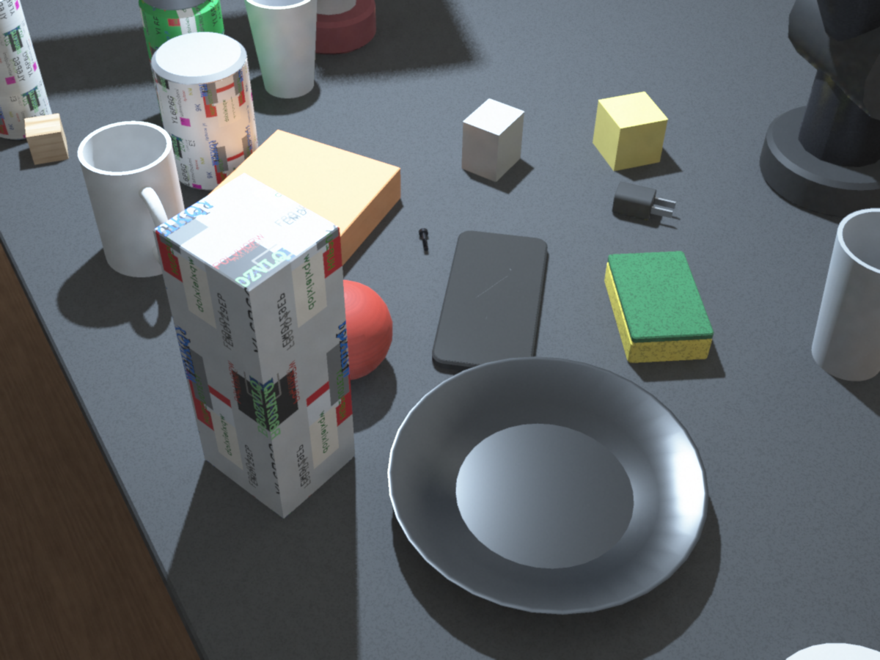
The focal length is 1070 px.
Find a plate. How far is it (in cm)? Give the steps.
Location: (548, 485)
Edge pixels: (388, 470), (708, 499)
Span in the image = √((708 - 388)² + (499 - 470)²) = 321 px
True span ≈ 19.6 cm
Depth = focal length · true span / span in the image = 1070 · 19.6 / 321 = 65.3 cm
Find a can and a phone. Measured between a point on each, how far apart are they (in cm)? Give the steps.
Can: pixel (205, 106), depth ≈ 83.5 cm
Phone: pixel (490, 300), depth ≈ 79.6 cm
Offset in the image plane ≈ 26.7 cm
Depth offset = 83.5 - 79.6 = 3.9 cm
Total distance = √(offset in the image plane² + depth offset²) = √(26.7² + 3.9²) = 27.0 cm
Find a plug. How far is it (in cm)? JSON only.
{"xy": [639, 202], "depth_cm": 86.5}
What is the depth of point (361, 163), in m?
0.875
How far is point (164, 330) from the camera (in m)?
0.780
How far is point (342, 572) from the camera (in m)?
0.639
